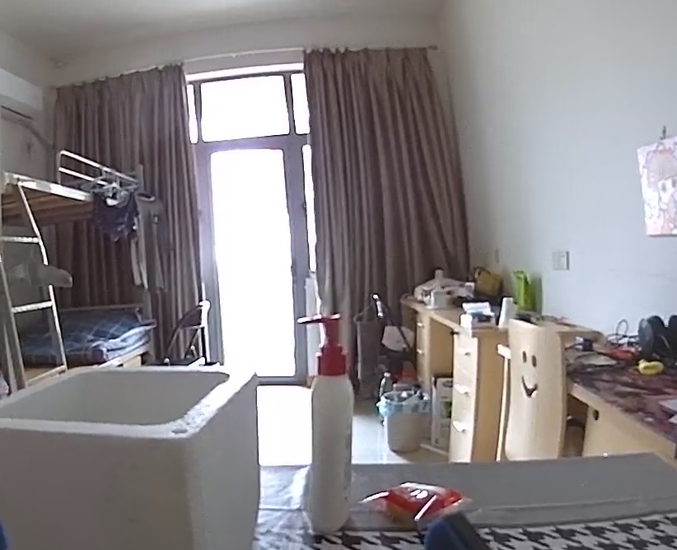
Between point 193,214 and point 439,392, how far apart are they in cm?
234.5

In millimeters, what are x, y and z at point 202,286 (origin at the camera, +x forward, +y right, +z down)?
(3883, -1067, 86)

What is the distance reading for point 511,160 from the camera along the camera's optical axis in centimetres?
281.7

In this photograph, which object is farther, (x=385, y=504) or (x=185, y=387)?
(x=385, y=504)

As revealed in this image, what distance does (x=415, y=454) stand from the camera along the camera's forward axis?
2.531m

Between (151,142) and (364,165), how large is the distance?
171.2 cm

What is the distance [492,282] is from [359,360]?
109.2 centimetres

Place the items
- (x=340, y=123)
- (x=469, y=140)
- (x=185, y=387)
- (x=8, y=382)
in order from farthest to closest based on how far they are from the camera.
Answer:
(x=340, y=123) → (x=469, y=140) → (x=8, y=382) → (x=185, y=387)

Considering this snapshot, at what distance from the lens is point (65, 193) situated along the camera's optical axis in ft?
7.959

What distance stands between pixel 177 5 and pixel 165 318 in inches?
100.70

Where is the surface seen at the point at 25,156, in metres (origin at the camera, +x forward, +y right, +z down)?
(3.483, -2.453, -1.092)

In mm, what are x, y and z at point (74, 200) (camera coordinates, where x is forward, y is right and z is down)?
(2627, -1487, -484)

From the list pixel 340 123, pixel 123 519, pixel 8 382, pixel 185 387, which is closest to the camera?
pixel 123 519

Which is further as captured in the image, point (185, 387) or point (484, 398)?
point (484, 398)

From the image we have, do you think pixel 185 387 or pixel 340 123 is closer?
pixel 185 387

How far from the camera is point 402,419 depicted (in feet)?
8.584

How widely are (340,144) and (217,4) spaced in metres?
1.488

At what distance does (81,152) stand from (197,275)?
1504 mm

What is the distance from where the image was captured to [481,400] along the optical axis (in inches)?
73.59

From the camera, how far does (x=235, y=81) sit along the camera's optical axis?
406.6cm

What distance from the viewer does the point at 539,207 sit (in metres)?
2.485

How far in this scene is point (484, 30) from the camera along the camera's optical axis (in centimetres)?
289.1

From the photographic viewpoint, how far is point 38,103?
3.412 m
